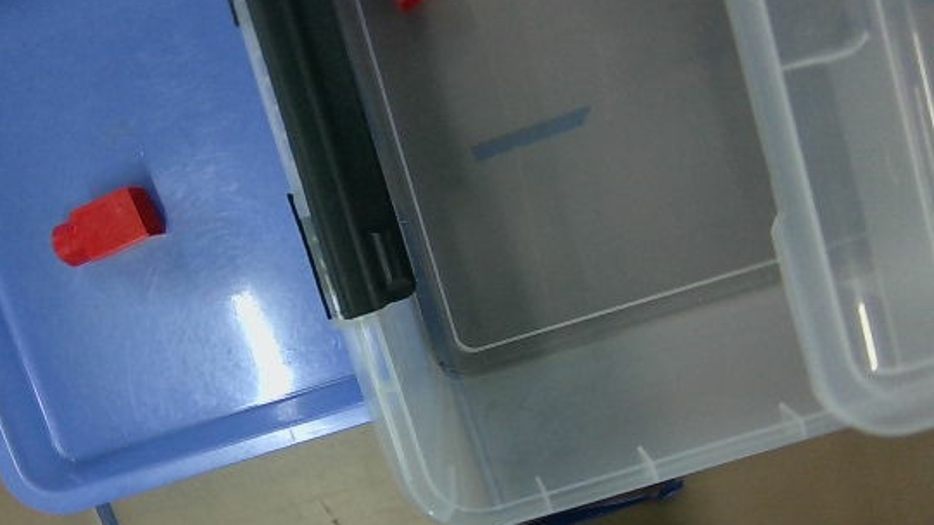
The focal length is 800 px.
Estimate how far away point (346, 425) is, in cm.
47.5
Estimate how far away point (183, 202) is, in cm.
48.2
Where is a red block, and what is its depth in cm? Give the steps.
Pixel: (123, 218)
Edges: (53, 248), (155, 204)
Apparent span = √((155 − 53)² + (248 − 204)²) = 111 px
Real span ≈ 6.3 cm
Distance = focal length × real span ÷ apparent span = 800 × 6.3 ÷ 111 = 45.4 cm
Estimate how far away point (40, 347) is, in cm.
49.5
